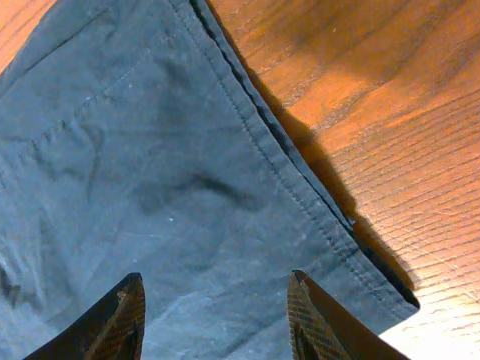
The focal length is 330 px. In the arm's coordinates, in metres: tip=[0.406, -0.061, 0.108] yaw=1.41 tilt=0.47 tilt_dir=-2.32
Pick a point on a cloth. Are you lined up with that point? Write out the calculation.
Cloth: at (124, 170)
Where the gripper would land: (288, 207)
Gap right in the picture ≈ -0.127 m
Gap up in the picture ≈ 0.014 m
Picture right, in the arm's axes = (cos(yaw), sin(yaw)) = (cos(1.41), sin(1.41)) = (0.160, 0.987)
Picture up, in the arm's axes = (-sin(yaw), cos(yaw)) = (-0.987, 0.160)
Move = gap right × picture right + gap up × picture up = -0.127 × (0.160, 0.987) + 0.014 × (-0.987, 0.160) = (-0.034, -0.123) m
Goal = tip + move = (0.406, -0.061) + (-0.034, -0.123) = (0.372, -0.184) m
Length of the move = √((-0.034)² + (-0.123)²) = 0.128 m
Lined up (within 0.02 m)? 0.128 ≥ 0.02, so no
